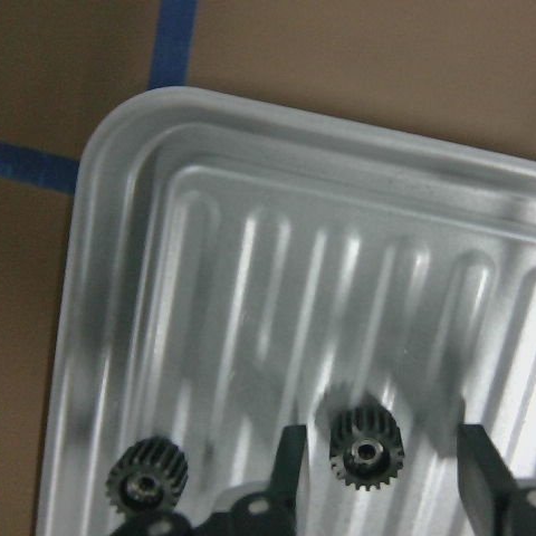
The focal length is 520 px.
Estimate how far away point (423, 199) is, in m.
0.146
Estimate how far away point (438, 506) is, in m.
0.162
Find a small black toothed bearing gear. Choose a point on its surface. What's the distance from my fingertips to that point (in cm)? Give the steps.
Where the fingertips would meet: pixel (382, 455), depth ≈ 16.0 cm
Small black toothed bearing gear: pixel (146, 480), depth ≈ 15.4 cm
Ahead = object depth - fingertip depth = 15.4 - 16.0 = -0.6 cm
Right of the fingertips ≈ -7.0 cm
Down from the fingertips ≈ 0.6 cm
Straight-line distance = √(ahead² + right² + down²) = √((-0.6)² + (-7.0)² + 0.6²) = 7.1 cm
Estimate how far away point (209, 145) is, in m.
0.144
